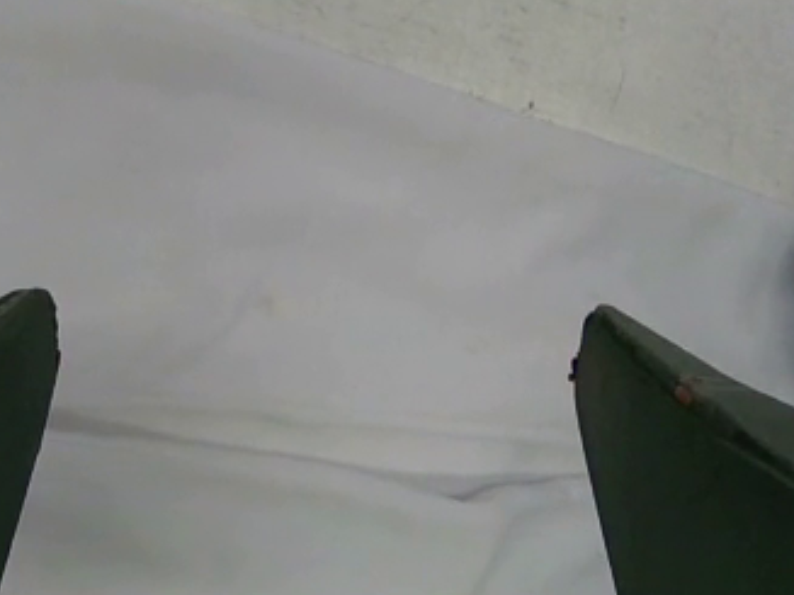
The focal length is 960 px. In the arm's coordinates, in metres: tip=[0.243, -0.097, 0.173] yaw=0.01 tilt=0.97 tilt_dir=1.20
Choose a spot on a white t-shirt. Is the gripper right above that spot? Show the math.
White t-shirt: pixel (278, 248)
Where the gripper would land: (88, 259)
Gap right in the image: about 0.062 m
Gap up in the image: about 0.001 m
Image right, in the arm's axes = (cos(yaw), sin(yaw)) = (cos(0.01), sin(0.01)) = (1.000, 0.010)
Image up, in the arm's axes = (-sin(yaw), cos(yaw)) = (-0.010, 1.000)
Move = gap right * image right + gap up * image up = 0.062 * (1.000, 0.010) + 0.001 * (-0.010, 1.000) = (0.062, 0.002) m
New position = tip + move = (0.243, -0.097) + (0.062, 0.002) = (0.305, -0.095) m
Length of the move = sqrt(0.062^2 + 0.002^2) = 0.062 m
Lined up (within 0.02 m)? 0.062 >= 0.02, so no
